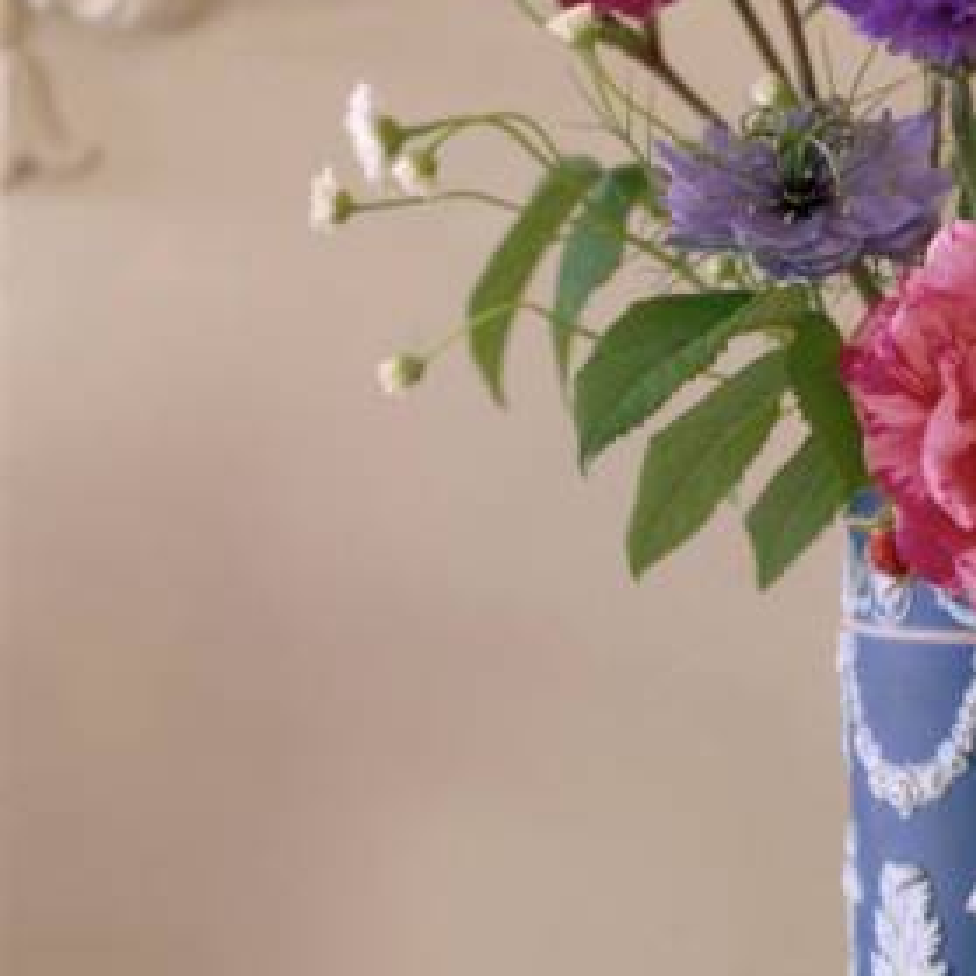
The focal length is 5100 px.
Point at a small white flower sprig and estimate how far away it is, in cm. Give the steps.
Pixel: (421, 187)
Edges: (320, 169), (697, 285)
Apparent span = sqrt((697 - 320)^2 + (285 - 169)^2) = 394 px
Physical span: about 8.1 cm
Distance from the camera = focal length * physical span / apparent span = 5100 * 8.1 / 394 = 104.8 cm
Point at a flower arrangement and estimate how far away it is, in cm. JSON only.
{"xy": [928, 183], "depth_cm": 100.8}
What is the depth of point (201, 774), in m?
1.210
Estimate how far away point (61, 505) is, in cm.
121.2
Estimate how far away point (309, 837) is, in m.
1.208
